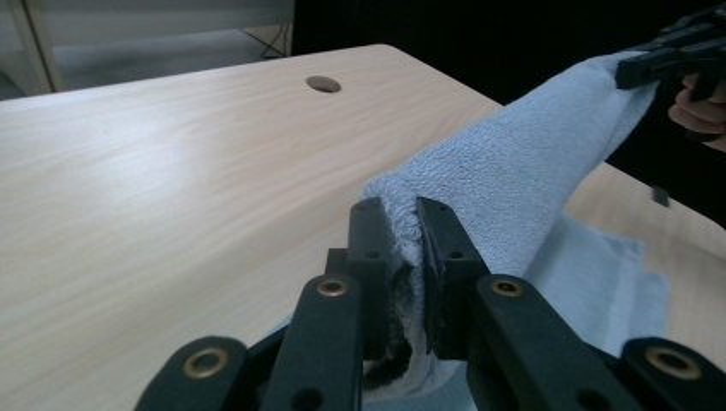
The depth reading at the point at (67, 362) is 20 centimeters.
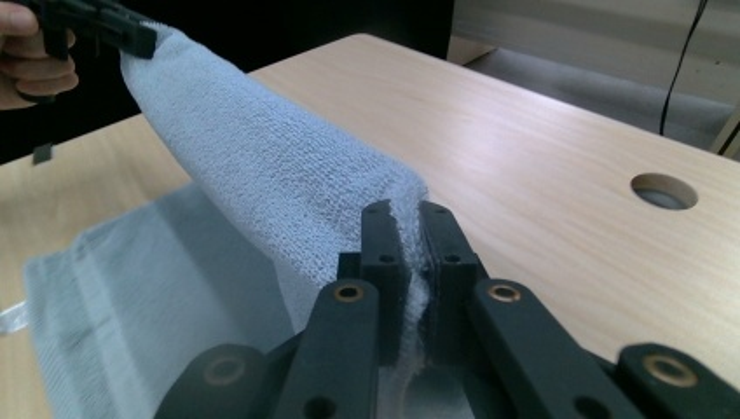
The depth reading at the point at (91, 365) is 26 centimeters.
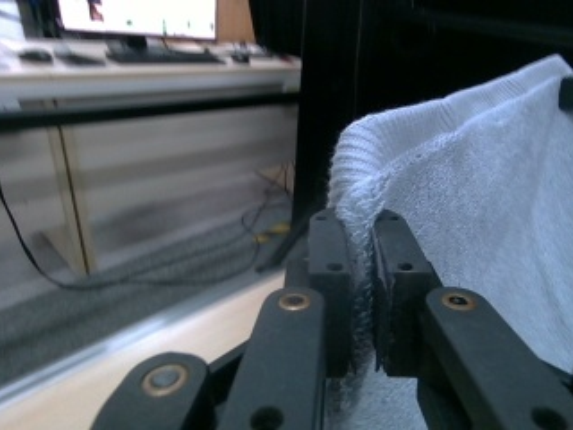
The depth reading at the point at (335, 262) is 8 centimeters.
